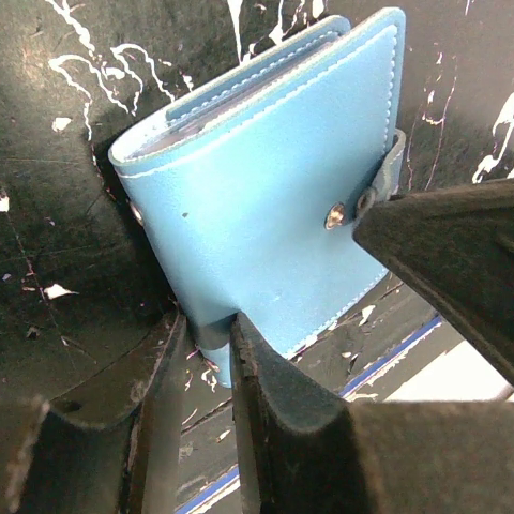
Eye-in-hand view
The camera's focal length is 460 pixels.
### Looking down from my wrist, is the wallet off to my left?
No

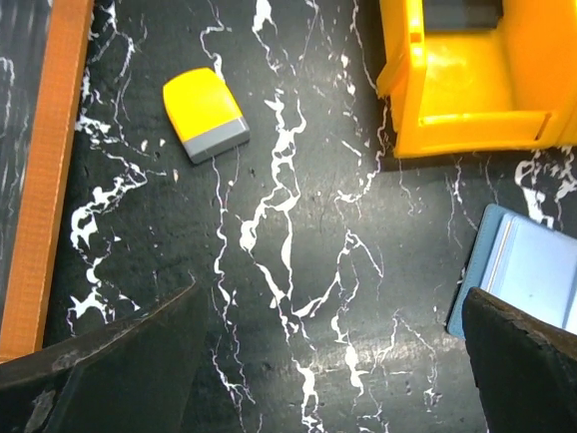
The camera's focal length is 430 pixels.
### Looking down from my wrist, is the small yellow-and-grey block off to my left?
Yes

